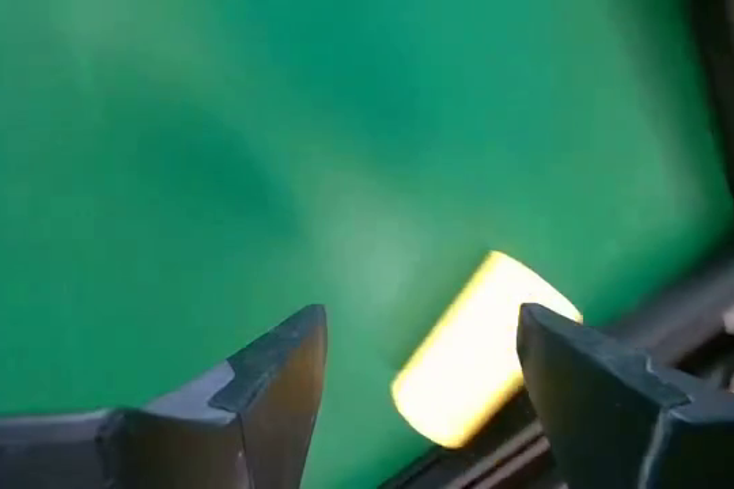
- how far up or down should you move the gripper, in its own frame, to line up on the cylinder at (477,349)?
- In the gripper's own frame, the vertical correction needed to align with the cylinder at (477,349) is 4 cm down.
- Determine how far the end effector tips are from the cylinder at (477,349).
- From the end effector fingertips to the cylinder at (477,349) it is 7 cm.
